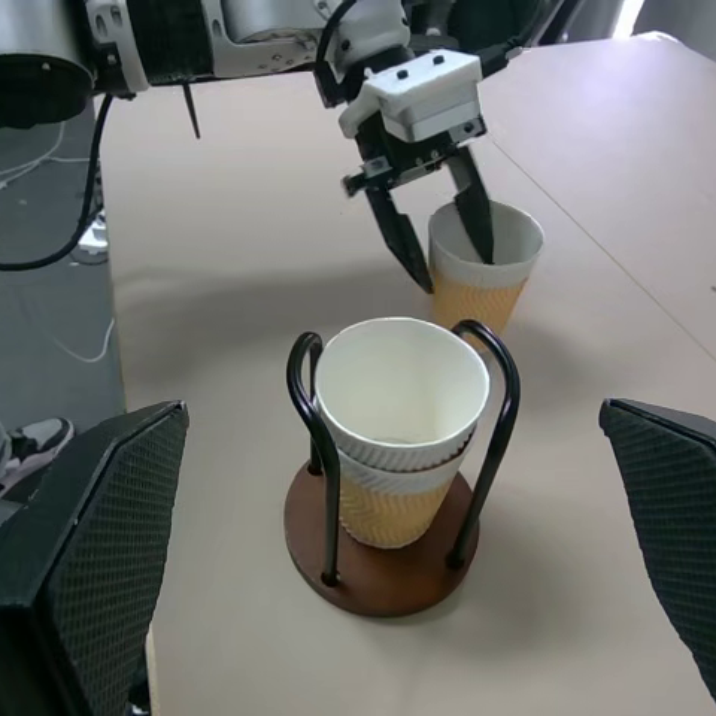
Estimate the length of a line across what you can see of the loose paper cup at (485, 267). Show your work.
Real span ~ 6.3 cm
Edge pixels: (428, 267), (533, 267)
Span in pixels = 533 - 428 = 105 px
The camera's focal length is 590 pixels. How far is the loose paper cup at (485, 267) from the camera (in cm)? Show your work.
Distance = focal length * real span / span in pixels = 590 * 6.3 / 105 = 35.4 cm
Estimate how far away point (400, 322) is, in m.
0.256
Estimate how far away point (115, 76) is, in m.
0.322
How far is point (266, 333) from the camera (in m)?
0.411
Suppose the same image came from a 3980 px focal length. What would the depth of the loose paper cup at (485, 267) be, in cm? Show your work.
Distance = focal length * real span / span in pixels = 3980 * 6.3 / 105 = 238.8 cm
